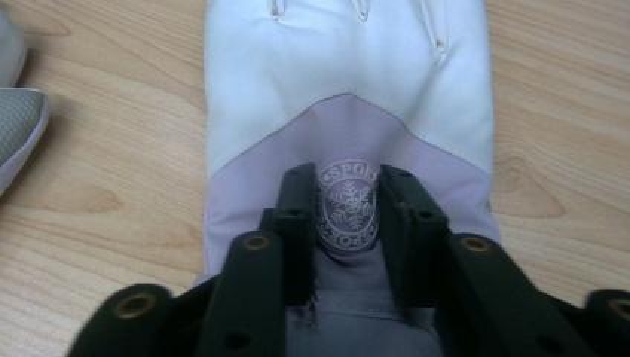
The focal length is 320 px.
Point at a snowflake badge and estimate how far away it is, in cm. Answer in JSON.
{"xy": [346, 179], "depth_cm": 9.5}
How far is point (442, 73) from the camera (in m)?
0.098
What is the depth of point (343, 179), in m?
0.095
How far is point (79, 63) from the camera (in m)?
0.145
